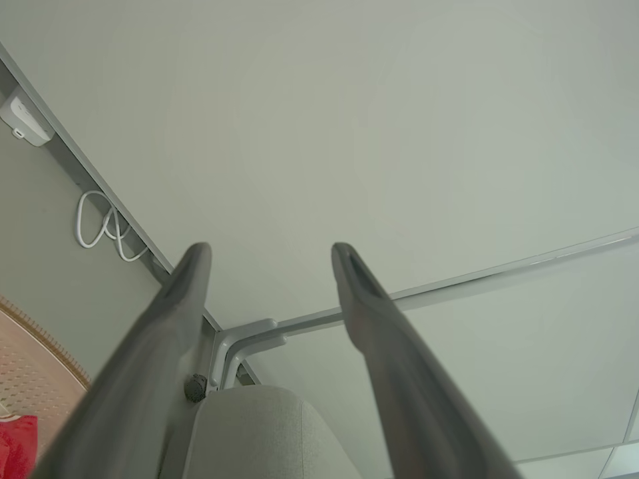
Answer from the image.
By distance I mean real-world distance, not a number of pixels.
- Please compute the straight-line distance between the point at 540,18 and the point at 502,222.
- approx 40.4cm
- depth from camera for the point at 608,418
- 135.1cm or so.
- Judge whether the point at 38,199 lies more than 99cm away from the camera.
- No.
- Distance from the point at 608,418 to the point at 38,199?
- Looks like 200.6cm.
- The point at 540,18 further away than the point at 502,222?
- No.
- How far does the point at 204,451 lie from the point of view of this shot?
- That's 59.1cm.
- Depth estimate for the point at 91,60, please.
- It's roughly 50.7cm from the lens.
